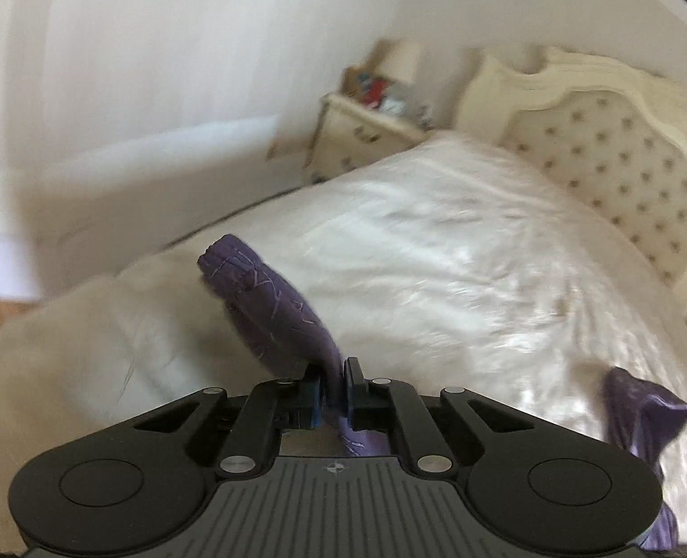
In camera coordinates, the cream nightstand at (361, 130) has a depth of 56 in.
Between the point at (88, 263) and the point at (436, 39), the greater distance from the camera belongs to the point at (436, 39).
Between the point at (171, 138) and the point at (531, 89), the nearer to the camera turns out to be the point at (171, 138).
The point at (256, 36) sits 31 in from the camera.
